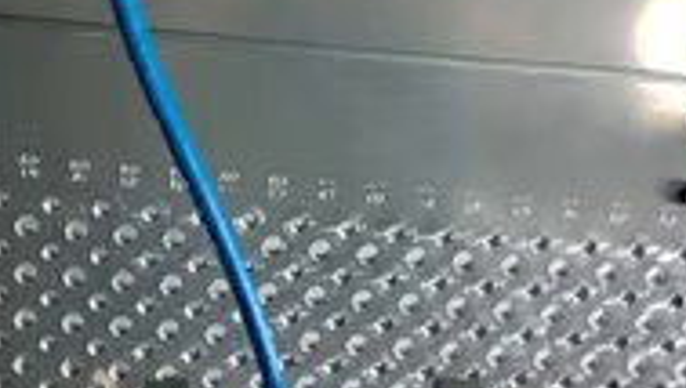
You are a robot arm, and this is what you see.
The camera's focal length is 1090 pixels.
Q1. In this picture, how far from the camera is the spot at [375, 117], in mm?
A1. 437

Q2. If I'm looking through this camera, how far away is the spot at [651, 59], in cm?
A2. 43.8

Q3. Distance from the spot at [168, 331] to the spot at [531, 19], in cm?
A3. 19.2

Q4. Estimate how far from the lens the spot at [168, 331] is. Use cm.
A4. 45.3

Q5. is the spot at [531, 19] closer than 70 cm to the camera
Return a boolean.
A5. True

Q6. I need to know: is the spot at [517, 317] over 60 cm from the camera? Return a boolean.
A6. False

